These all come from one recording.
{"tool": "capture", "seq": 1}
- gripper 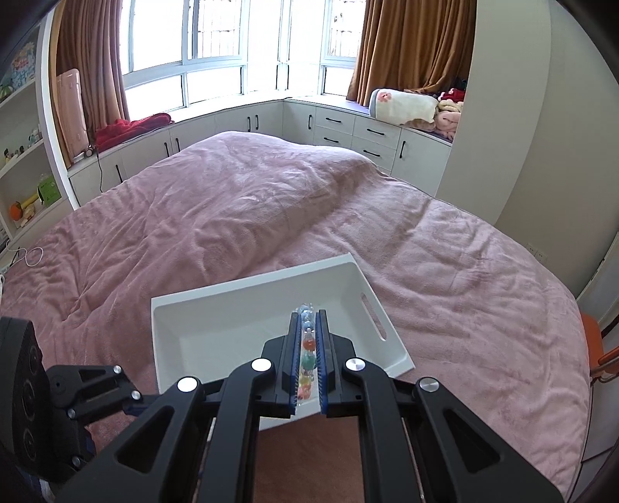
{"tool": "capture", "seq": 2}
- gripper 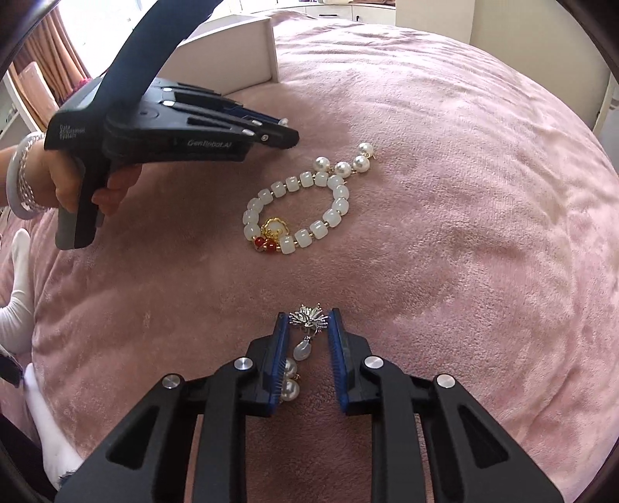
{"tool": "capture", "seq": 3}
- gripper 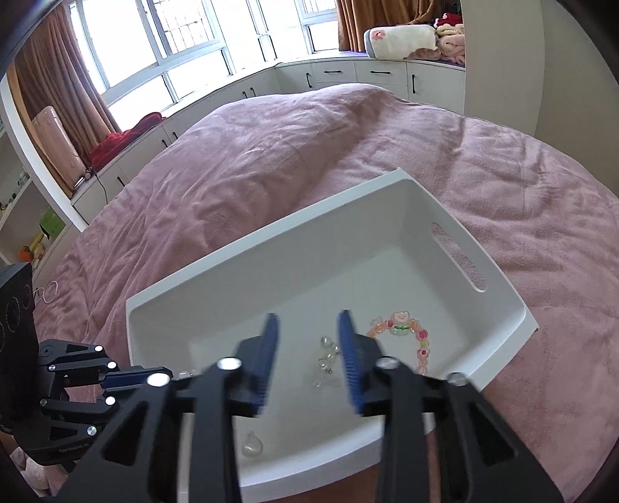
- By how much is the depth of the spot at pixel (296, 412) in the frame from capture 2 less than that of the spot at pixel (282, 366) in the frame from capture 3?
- 4.8 in
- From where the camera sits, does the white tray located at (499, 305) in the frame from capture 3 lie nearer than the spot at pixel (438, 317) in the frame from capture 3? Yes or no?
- yes
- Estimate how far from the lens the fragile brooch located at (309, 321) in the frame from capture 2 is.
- 4.6 in
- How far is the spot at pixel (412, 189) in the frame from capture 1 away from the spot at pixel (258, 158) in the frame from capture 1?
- 21.5 in
